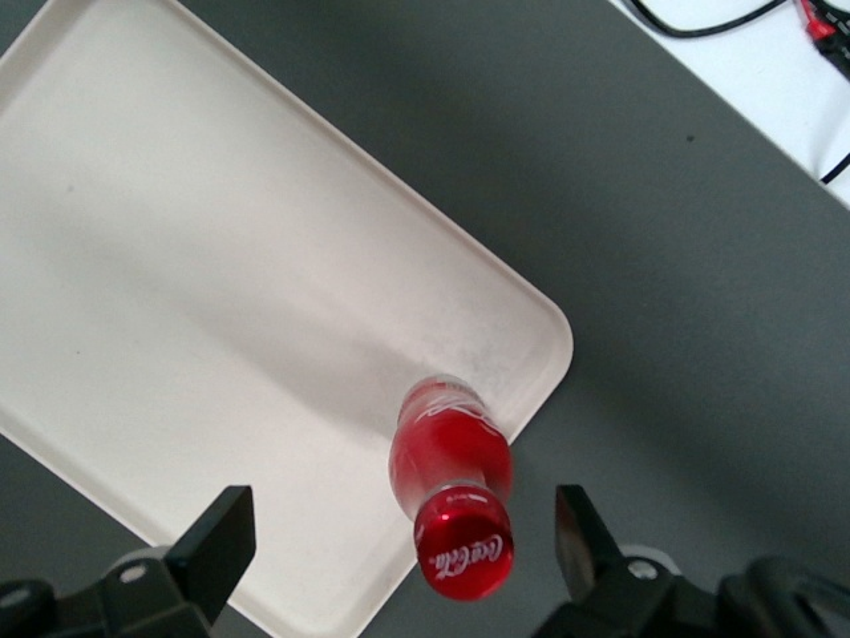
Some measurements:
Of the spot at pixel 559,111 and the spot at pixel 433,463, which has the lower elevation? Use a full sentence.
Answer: The one that's lower is the spot at pixel 559,111.
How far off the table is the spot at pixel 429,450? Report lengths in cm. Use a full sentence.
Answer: Relative to the table, the height of the spot at pixel 429,450 is 13.4 cm.
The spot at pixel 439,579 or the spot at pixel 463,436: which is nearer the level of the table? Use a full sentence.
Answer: The one that's lower is the spot at pixel 463,436.
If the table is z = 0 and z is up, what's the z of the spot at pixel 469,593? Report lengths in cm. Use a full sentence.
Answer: The spot at pixel 469,593 is 18.1 cm above the table.
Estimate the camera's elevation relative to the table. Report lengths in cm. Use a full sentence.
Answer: The lens's height over the table is 32.3 cm.
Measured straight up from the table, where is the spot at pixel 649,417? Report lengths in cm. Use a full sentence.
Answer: Relative to the table, the height of the spot at pixel 649,417 is 0.0 cm.
